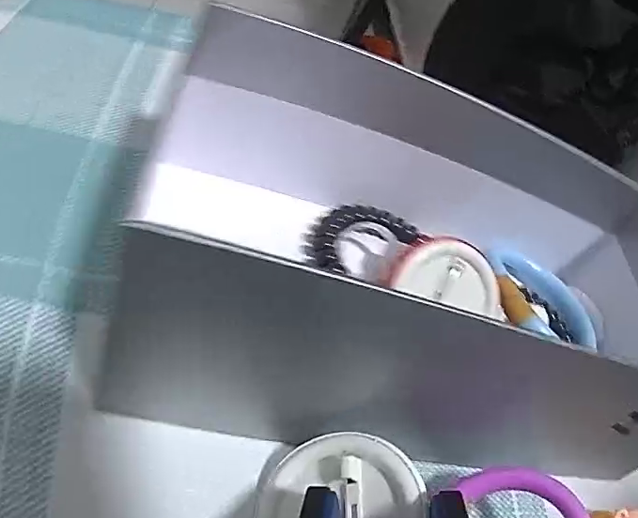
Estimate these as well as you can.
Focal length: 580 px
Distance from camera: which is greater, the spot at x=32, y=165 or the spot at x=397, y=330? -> The spot at x=32, y=165 is further.
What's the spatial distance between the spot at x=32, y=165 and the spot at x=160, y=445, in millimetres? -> Just about 101mm.
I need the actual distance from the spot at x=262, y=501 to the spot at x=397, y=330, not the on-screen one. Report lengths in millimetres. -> Best guess: 55mm.
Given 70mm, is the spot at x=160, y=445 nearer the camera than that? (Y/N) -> N
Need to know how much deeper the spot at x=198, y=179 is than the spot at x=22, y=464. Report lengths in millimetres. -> Looks like 81mm.
